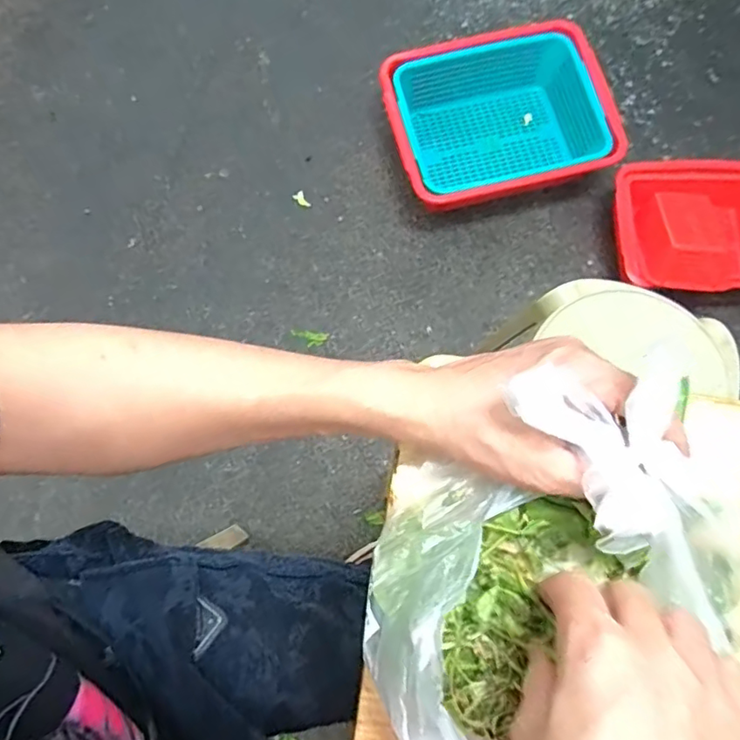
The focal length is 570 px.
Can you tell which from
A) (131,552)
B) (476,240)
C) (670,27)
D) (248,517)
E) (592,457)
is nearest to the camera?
(592,457)

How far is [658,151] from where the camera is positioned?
1270 mm

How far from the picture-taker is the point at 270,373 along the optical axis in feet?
0.991

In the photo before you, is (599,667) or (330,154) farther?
(330,154)

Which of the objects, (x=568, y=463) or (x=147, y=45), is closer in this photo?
(x=568, y=463)

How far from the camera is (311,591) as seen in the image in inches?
20.62

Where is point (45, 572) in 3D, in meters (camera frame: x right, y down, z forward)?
(-0.271, 0.169, 0.474)

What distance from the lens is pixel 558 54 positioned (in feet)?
3.862

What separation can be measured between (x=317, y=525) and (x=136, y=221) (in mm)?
728

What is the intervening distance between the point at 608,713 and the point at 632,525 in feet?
0.302

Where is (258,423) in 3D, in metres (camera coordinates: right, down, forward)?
(-0.058, 0.028, 0.298)

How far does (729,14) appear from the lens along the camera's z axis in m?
1.329

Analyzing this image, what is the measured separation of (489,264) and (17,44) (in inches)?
45.94

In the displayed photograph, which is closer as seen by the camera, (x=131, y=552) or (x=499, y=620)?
(x=499, y=620)

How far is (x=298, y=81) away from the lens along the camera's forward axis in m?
1.275

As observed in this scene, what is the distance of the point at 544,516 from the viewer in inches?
12.79

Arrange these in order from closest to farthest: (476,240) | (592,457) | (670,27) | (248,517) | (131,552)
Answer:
(592,457)
(131,552)
(248,517)
(476,240)
(670,27)

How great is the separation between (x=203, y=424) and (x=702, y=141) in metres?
1.397

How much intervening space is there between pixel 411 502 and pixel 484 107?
1128 mm

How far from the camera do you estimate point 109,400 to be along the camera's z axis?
0.275 m

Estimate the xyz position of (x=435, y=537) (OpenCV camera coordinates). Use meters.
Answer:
(0.035, 0.091, 0.307)

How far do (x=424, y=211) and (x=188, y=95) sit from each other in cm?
58.9

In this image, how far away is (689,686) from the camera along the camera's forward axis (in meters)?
0.218
